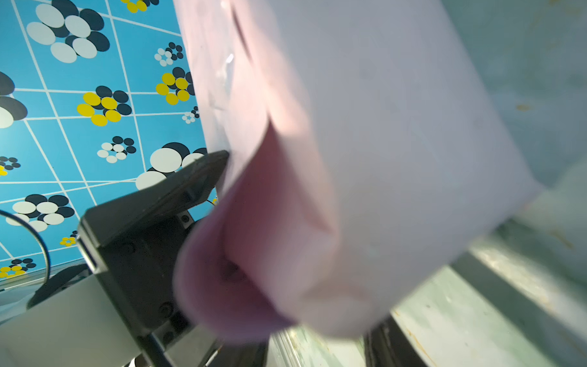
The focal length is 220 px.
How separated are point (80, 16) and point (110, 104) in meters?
0.163

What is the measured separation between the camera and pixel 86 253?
14.2 cm

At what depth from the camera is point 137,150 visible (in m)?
0.640

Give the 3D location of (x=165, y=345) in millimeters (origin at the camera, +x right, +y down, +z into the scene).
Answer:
(-72, 86, 135)

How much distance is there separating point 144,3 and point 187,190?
1.902ft

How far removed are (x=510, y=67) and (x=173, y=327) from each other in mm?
195

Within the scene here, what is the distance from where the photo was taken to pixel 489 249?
0.075 metres

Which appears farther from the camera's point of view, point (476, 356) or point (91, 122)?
point (91, 122)

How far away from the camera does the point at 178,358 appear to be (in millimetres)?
123

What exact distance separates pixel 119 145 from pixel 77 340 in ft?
2.059

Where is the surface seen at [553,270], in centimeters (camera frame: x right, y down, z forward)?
(8.2, 2.6, 6.0)

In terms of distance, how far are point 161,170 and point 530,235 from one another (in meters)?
0.790

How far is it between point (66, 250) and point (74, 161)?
281 mm

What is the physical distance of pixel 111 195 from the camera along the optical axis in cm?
67.7

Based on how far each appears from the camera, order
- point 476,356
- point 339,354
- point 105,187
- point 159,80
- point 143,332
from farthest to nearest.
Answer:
point 105,187 > point 159,80 > point 339,354 > point 143,332 > point 476,356

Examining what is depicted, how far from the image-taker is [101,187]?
65.3 cm

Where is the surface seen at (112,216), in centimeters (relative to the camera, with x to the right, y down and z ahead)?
(-9.5, 1.6, 12.6)

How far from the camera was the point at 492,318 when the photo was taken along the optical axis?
0.079 metres

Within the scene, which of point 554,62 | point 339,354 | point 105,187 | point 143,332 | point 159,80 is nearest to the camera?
point 554,62

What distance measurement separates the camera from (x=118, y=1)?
0.474 m

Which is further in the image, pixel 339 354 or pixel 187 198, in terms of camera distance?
pixel 339 354

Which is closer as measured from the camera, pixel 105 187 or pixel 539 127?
pixel 539 127

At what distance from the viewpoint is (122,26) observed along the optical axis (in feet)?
1.630
